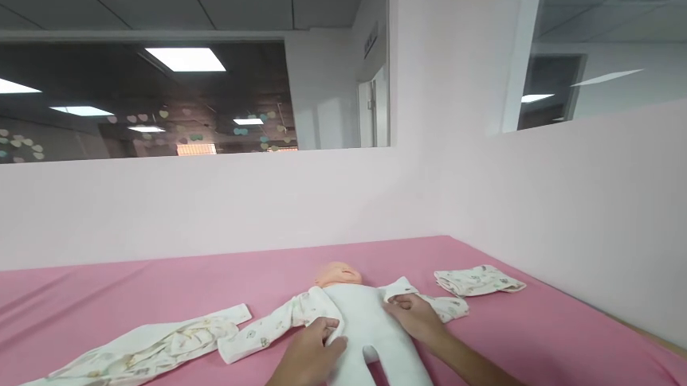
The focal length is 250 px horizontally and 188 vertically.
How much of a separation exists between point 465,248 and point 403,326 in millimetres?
645

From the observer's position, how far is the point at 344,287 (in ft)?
1.643

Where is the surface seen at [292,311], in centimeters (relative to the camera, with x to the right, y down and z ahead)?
(-10.0, 30.3, 44.7)

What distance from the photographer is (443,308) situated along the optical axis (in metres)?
0.480

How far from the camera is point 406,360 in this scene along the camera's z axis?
1.029 ft

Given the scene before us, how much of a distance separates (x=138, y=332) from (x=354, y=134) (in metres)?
2.114

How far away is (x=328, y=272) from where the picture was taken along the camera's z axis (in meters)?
0.559

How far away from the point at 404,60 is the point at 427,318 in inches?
38.64

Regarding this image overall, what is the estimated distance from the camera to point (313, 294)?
18.22 inches

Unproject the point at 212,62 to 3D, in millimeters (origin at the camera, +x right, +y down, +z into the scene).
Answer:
(-1177, -1514, 2488)

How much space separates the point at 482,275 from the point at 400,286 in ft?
0.914

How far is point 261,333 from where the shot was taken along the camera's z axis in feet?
1.343

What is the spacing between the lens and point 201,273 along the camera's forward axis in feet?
2.601

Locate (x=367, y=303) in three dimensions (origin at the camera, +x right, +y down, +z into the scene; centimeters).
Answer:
(4.3, 26.7, 42.9)

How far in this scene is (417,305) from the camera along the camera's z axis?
0.396 metres

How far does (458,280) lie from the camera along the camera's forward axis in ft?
1.979
